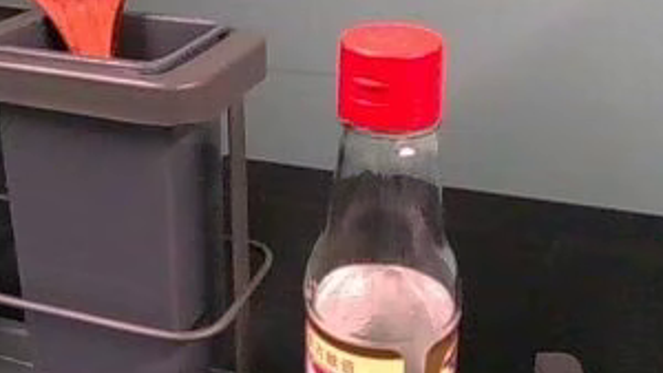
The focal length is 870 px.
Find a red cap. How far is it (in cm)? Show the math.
Pixel: (392, 62)
Endpoints: (339, 78), (443, 78)
Apparent span = 443 - 339 = 104 px
True span: about 2.7 cm
Distance = focal length * true span / apparent span = 870 * 2.7 / 104 = 22.6 cm
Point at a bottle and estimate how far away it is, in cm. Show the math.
Pixel: (381, 272)
Endpoints: (306, 290), (458, 290)
Apparent span = 458 - 306 = 152 px
True span: about 4.4 cm
Distance = focal length * true span / apparent span = 870 * 4.4 / 152 = 25.2 cm
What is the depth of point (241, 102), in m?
0.26
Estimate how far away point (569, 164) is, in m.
0.82
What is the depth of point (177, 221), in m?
0.26
